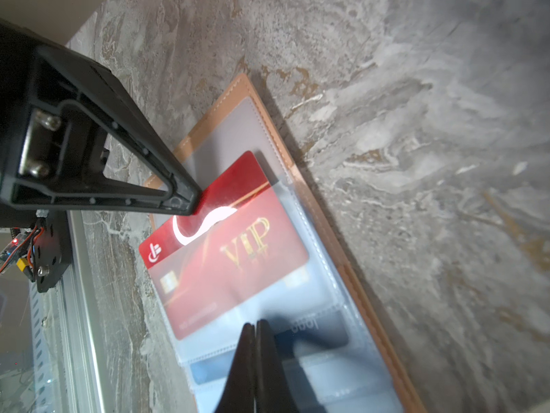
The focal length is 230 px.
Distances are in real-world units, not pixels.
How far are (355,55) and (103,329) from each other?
0.245m

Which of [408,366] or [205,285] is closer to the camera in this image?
[408,366]

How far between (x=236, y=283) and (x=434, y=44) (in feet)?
0.381

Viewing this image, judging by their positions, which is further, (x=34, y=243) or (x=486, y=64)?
(x=34, y=243)

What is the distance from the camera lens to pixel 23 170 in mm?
86

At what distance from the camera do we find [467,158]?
8.2cm

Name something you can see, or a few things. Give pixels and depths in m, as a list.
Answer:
- half-out red VIP card (241, 243): 0.103 m

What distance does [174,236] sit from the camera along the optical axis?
0.398ft

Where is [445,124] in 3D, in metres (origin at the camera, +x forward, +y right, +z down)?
(0.085, 0.058, -0.026)

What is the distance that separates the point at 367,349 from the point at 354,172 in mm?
60

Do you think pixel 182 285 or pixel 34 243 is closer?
pixel 182 285

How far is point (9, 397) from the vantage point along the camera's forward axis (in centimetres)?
25.7

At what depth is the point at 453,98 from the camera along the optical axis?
85mm

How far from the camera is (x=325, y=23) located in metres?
0.110

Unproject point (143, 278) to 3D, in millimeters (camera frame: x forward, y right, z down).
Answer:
(157, -95, 48)

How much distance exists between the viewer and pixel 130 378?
6.01 inches

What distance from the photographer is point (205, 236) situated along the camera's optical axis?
0.367 ft

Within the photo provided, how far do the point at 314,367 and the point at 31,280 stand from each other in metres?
0.340
